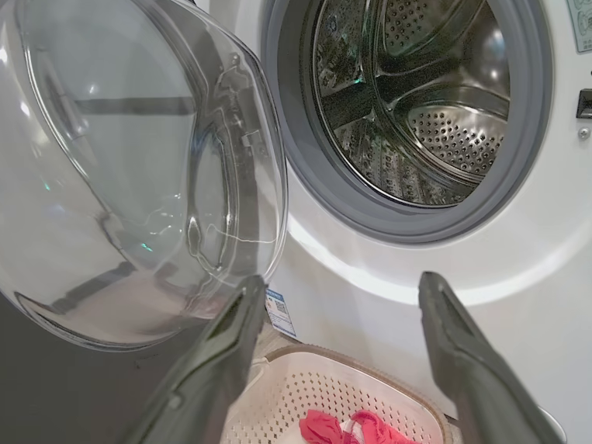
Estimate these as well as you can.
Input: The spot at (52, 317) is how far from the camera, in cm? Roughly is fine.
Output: 23 cm.
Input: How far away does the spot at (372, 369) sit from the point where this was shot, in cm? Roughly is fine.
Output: 50 cm.
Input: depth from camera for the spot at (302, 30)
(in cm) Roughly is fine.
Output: 47 cm.
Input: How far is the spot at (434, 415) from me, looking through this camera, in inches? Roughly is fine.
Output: 17 in.
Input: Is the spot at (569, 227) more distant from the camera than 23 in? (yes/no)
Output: No.
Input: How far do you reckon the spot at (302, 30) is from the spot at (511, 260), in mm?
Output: 362 mm.
